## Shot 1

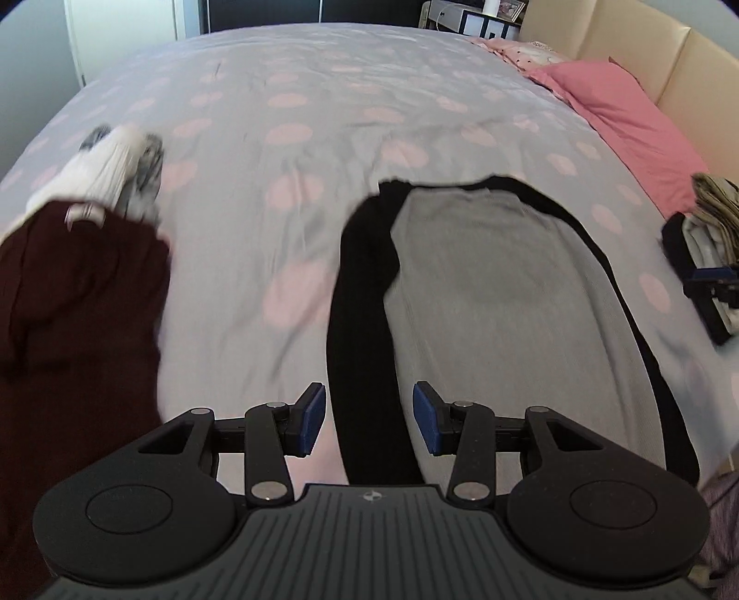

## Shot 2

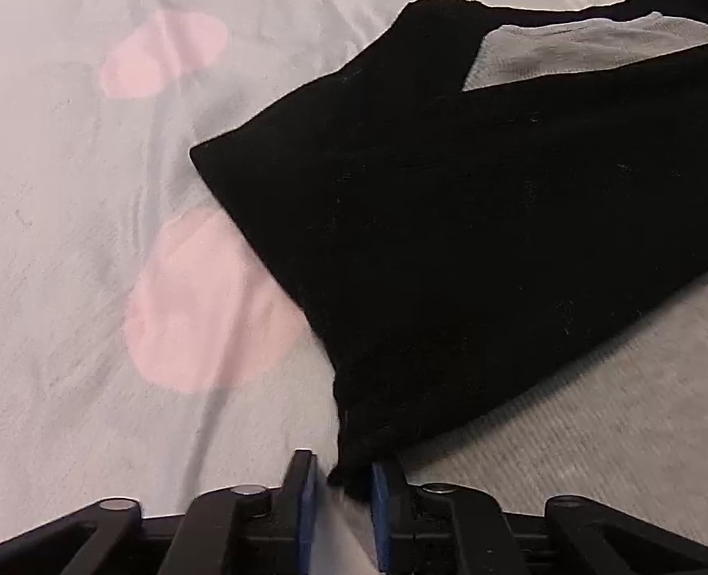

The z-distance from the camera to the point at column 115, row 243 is 21 cm.
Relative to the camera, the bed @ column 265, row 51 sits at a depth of 27 cm.
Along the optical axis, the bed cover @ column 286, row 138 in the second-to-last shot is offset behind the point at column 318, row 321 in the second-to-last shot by 16 cm.
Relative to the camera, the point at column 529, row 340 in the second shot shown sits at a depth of 18 cm.
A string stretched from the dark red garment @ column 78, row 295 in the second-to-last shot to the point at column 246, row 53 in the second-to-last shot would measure 88 cm.
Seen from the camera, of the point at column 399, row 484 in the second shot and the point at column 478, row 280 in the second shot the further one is the point at column 478, row 280 in the second shot.
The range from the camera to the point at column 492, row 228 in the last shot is 20 cm.
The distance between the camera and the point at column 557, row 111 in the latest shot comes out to 23 cm.
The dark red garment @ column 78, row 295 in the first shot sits 23 cm from the camera.
